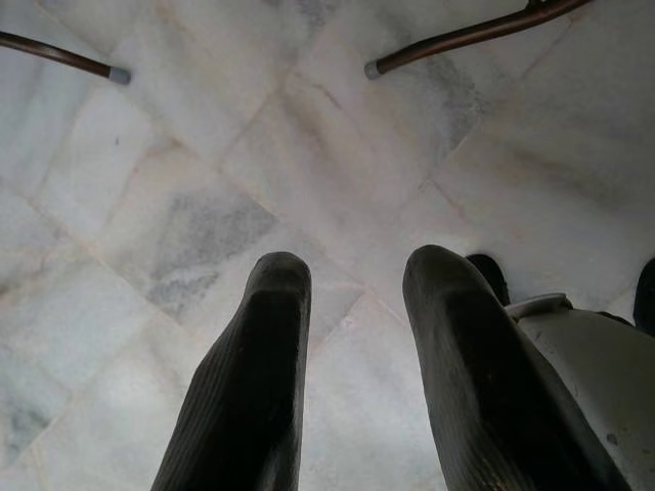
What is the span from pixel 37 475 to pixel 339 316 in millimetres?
657

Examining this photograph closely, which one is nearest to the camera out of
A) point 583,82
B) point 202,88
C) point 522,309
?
point 522,309

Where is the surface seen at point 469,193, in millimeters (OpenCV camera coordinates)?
(216, -77, 642)

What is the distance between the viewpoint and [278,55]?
0.68m

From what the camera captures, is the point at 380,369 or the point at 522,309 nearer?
the point at 522,309

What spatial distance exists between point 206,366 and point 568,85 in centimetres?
71.5

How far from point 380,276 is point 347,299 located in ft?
0.21

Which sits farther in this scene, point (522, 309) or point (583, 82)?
point (583, 82)

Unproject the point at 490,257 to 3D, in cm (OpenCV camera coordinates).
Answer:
(24.8, 2.2, 63.9)

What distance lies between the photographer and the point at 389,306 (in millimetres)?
662

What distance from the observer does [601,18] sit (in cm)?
60.9

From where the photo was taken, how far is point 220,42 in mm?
697

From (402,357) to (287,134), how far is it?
40.7 centimetres

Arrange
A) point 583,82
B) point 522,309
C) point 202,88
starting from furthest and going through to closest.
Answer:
1. point 202,88
2. point 583,82
3. point 522,309

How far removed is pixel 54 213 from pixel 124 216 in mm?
145

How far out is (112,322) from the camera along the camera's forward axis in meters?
0.74

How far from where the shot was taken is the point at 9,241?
0.78 m

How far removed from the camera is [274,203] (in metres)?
0.69

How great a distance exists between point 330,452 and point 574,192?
1.849 ft

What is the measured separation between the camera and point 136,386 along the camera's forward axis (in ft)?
2.43

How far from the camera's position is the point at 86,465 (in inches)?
30.03

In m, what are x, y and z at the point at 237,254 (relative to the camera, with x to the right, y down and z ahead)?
(-0.155, 0.018, 0.701)

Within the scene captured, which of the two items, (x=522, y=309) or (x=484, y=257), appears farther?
(x=484, y=257)
